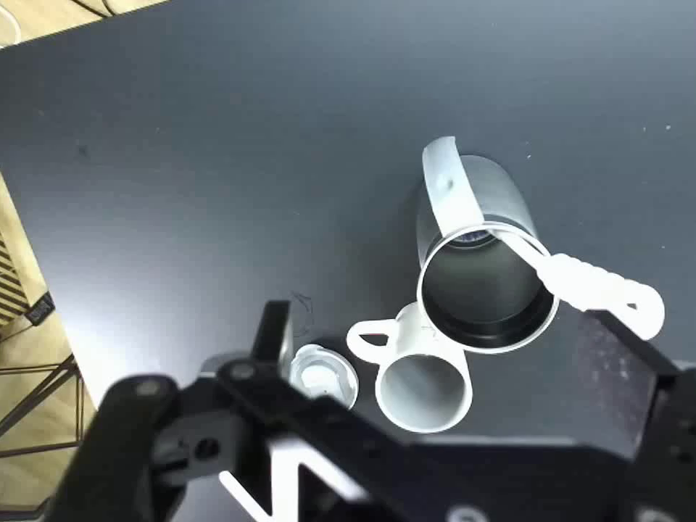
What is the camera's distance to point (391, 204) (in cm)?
54.9

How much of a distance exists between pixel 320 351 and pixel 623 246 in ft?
1.097

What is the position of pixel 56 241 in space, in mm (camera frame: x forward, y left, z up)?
(624, 346, 23)

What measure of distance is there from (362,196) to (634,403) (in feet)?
1.425

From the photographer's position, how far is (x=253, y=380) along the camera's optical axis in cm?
11.1

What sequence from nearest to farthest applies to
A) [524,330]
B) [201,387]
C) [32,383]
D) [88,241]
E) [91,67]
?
1. [201,387]
2. [524,330]
3. [91,67]
4. [88,241]
5. [32,383]

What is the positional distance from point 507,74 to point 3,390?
5.819 feet

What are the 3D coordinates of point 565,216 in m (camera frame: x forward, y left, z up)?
(0.528, -0.214, 0.044)

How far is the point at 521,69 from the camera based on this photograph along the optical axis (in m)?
0.490

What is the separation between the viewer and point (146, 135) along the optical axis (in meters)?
0.563

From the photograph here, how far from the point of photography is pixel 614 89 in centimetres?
48.4

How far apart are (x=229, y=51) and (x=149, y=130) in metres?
0.122

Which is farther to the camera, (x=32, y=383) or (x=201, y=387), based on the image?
(x=32, y=383)

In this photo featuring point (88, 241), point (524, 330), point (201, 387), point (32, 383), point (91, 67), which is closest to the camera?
point (201, 387)

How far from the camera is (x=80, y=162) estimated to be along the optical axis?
23.02 inches

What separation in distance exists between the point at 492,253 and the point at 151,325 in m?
0.409

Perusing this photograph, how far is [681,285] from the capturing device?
1.754ft

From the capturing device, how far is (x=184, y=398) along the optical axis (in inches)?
4.40

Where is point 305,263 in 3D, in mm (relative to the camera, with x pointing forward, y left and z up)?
(585, 47, -3)

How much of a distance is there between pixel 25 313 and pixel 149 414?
5.647 feet

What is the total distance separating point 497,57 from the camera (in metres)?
0.489

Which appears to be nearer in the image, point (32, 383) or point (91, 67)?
point (91, 67)

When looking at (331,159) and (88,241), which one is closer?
(331,159)
